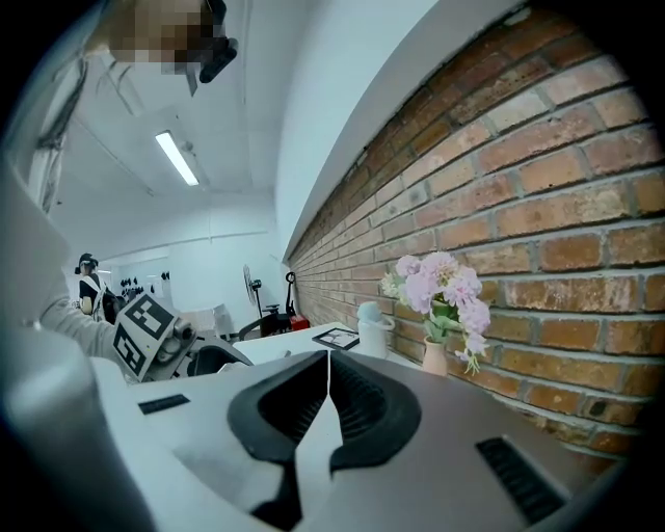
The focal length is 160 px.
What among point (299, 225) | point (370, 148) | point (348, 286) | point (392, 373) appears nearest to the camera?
point (392, 373)

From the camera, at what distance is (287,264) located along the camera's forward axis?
10.098 ft

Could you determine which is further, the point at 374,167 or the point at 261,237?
the point at 261,237

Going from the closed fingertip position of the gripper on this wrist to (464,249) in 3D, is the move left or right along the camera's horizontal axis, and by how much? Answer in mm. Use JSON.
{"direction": "right", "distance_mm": 266}

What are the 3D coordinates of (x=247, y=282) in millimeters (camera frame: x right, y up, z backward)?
(-1606, -229, -2767)

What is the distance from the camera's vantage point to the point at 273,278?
3080mm

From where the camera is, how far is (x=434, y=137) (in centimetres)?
25.0

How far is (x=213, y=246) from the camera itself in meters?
2.750

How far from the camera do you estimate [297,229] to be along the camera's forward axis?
1.226m

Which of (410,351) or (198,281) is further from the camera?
(198,281)

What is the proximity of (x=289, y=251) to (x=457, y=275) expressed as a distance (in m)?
2.227

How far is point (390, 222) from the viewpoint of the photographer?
1.454 ft

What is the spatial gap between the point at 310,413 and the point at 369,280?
0.529 meters

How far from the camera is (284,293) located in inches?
122.46

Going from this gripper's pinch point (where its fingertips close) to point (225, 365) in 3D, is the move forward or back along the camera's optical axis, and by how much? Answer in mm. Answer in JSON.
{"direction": "forward", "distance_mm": 80}

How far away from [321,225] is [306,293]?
1012 millimetres

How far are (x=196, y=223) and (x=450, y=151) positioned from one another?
400.2 centimetres

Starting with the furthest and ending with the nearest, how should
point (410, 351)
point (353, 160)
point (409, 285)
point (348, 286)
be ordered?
point (348, 286)
point (353, 160)
point (410, 351)
point (409, 285)

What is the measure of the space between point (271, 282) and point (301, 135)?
2.761 metres

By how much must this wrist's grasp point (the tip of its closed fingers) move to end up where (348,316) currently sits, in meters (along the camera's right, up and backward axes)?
(0.091, -0.187, -0.683)

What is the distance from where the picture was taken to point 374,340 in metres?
0.436

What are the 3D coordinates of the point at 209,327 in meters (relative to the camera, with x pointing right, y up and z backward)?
(-2.160, -1.016, -2.253)

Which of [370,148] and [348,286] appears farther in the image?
[348,286]

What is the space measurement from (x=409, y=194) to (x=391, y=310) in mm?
346

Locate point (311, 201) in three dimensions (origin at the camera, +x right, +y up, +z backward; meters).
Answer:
(-0.110, 0.360, -0.774)

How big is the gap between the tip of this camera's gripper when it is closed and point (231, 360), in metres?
0.194

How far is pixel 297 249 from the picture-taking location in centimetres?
195.8
